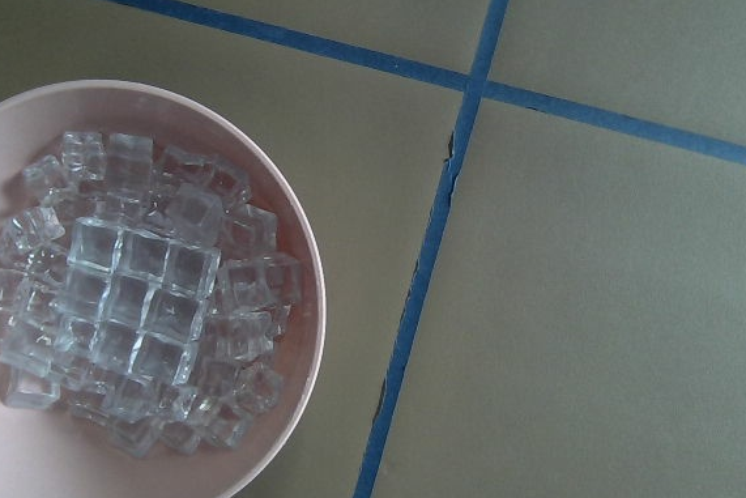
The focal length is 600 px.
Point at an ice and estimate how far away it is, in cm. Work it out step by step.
Position in the image: (196, 211)
Opposite edges: (186, 241), (203, 189)
Size in pixels = sqrt((203 - 186)^2 + (241 - 189)^2) = 55 px
Actual size: about 2.8 cm
Depth = focal length * actual size / size in pixels = 600 * 2.8 / 55 = 30.5 cm
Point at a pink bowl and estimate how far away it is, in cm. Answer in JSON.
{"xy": [45, 468], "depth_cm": 30.4}
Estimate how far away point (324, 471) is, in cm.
35.8
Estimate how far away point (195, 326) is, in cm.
30.8
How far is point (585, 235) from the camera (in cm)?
34.9
